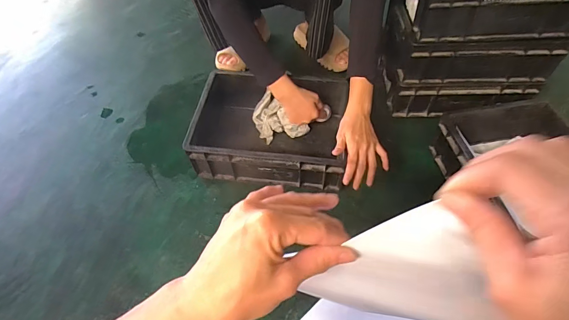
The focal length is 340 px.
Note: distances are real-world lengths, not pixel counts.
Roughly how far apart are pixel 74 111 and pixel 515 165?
1063mm

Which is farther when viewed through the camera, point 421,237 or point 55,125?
point 55,125

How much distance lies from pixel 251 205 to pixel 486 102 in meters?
0.800

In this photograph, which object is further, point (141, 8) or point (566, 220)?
point (141, 8)

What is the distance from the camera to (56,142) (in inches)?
34.14

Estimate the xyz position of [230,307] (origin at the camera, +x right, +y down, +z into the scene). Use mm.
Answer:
(-32, 88, 203)

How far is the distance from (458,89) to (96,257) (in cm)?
87.5

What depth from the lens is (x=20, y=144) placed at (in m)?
0.872

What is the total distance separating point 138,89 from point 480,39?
897mm

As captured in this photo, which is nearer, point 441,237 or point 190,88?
point 441,237

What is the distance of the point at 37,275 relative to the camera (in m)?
0.663

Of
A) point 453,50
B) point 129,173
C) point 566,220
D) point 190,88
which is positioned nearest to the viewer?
point 566,220

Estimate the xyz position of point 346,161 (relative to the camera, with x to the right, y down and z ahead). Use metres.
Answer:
(0.120, 0.003, 0.659)

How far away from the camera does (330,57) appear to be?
39.40 inches

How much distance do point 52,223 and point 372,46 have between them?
0.778 m

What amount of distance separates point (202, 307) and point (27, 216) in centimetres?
73.0

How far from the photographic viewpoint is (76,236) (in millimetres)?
700

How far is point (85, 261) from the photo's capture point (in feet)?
2.210

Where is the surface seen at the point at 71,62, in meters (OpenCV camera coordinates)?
(-0.705, -0.322, 1.129)

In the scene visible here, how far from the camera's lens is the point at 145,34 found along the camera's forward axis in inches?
48.05

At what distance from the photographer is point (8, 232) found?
709 millimetres

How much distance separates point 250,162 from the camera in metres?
0.716

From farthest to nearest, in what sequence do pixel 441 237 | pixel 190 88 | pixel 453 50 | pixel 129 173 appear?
1. pixel 190 88
2. pixel 129 173
3. pixel 453 50
4. pixel 441 237
